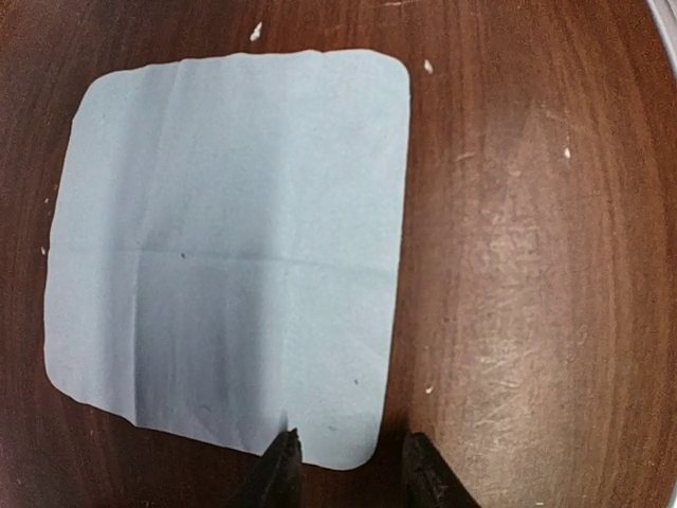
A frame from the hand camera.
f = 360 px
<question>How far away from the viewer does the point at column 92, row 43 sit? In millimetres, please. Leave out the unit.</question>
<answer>119</answer>
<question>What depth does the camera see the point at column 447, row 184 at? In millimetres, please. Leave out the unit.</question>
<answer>103</answer>
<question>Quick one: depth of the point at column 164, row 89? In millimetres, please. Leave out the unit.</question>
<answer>112</answer>
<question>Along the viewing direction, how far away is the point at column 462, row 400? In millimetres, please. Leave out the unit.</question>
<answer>98</answer>
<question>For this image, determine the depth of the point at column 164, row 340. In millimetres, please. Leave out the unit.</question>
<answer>106</answer>
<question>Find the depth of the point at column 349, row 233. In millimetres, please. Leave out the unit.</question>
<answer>104</answer>
